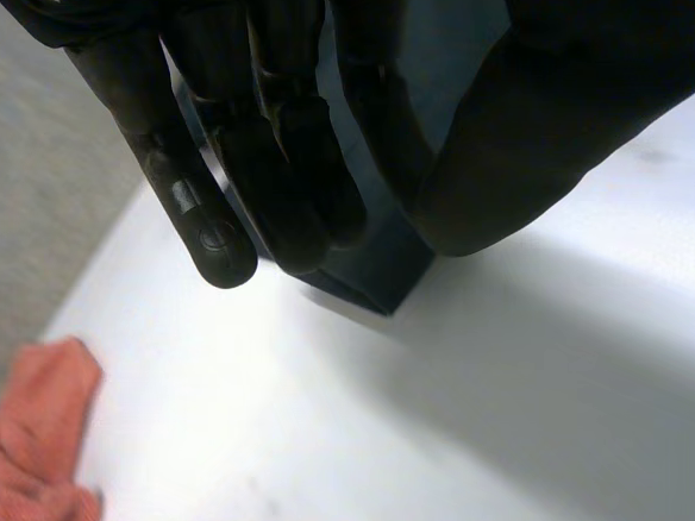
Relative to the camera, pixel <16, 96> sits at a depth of twenty-four inches.
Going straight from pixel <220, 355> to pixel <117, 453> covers five inches.
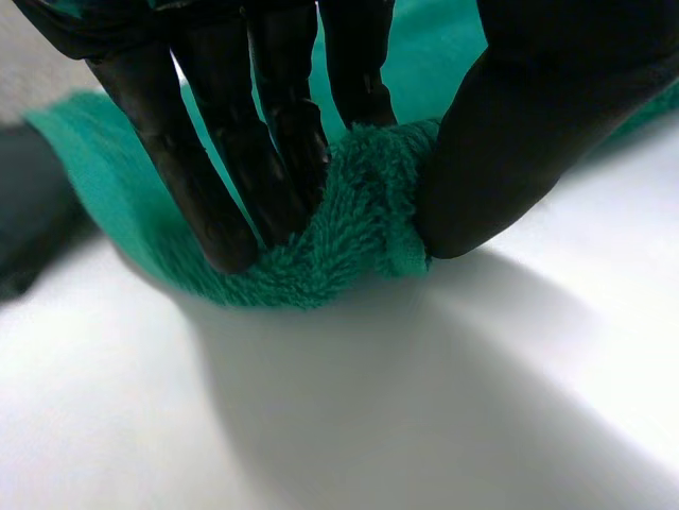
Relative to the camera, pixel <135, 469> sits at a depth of five inches.
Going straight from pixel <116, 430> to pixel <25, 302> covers three inches.
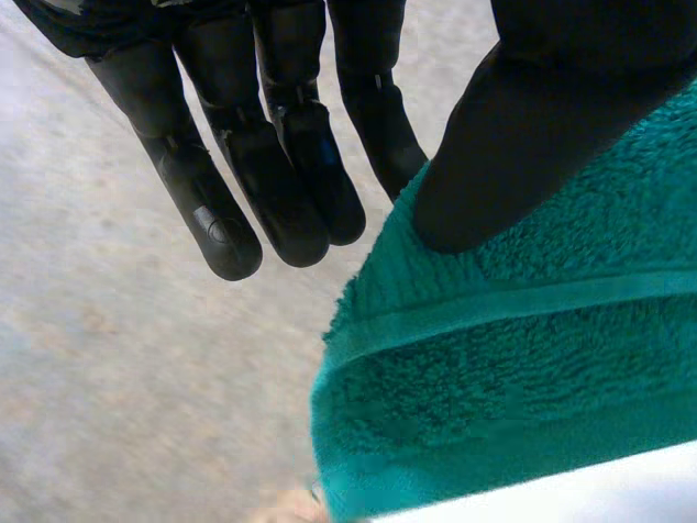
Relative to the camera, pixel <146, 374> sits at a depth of twenty-four inches.
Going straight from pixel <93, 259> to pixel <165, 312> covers five inches.
